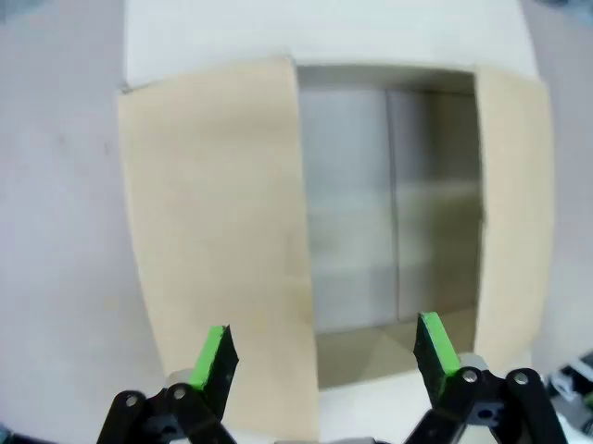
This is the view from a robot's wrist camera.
| farther item, the spot at x=222, y=357 vs the spot at x=61, y=238 | The spot at x=61, y=238. |
| the spot at x=113, y=178 depth from viewpoint | 0.29 m. |
| the spot at x=84, y=236 z-depth | 0.29 m. |
| the spot at x=17, y=163 z distance from camera | 0.25 m. |
| depth reading for the spot at x=83, y=124 | 0.27 m. |
| the spot at x=222, y=357 distance from the spot at x=113, y=178 | 0.24 m. |
| distance from camera to the spot at x=51, y=246 | 0.28 m. |
